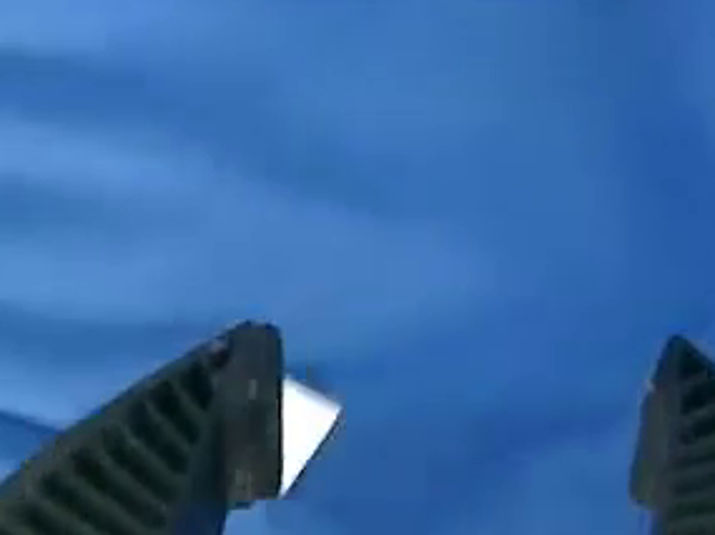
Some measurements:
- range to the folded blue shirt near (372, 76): 16.8 cm.
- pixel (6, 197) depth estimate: 17.1 cm.
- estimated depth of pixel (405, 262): 17.4 cm.
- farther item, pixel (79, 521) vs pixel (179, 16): Pixel (179, 16).
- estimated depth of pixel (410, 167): 17.1 cm.
